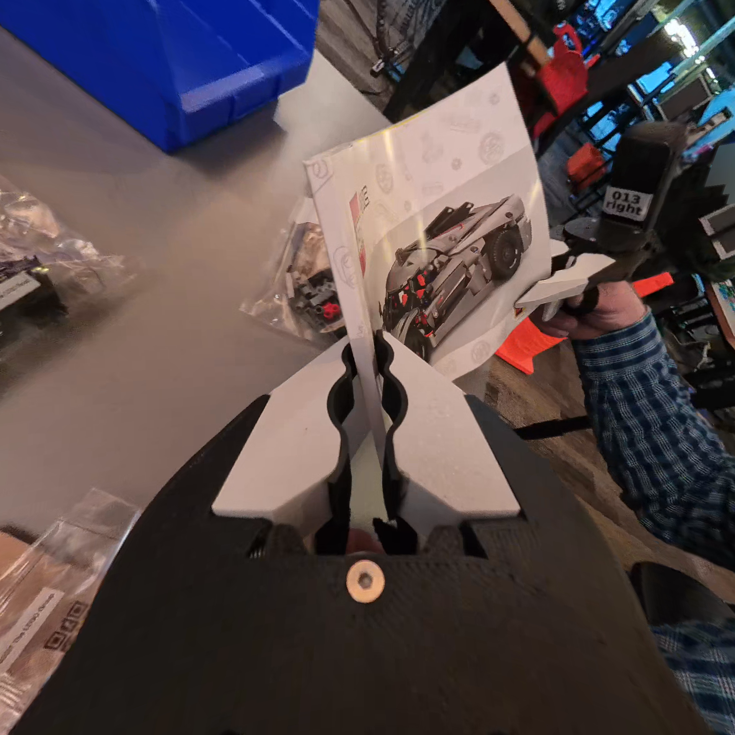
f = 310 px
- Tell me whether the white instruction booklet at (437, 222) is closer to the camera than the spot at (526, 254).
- yes
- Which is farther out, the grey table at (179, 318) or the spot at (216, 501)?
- the grey table at (179, 318)
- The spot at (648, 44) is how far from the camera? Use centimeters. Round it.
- 139cm
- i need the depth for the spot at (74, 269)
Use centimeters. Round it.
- 19cm
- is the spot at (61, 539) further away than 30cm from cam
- no
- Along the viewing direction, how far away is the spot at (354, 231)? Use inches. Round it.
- 4in
